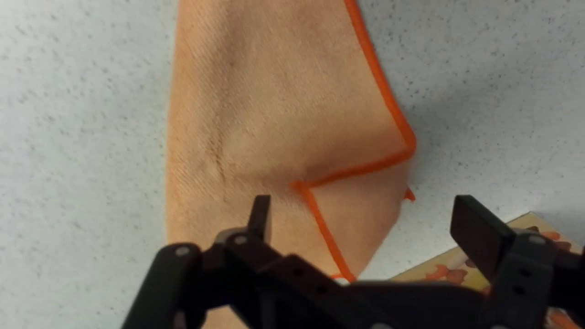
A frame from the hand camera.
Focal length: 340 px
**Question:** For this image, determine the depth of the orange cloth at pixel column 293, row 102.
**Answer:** Roughly 19.7 cm from the viewpoint.

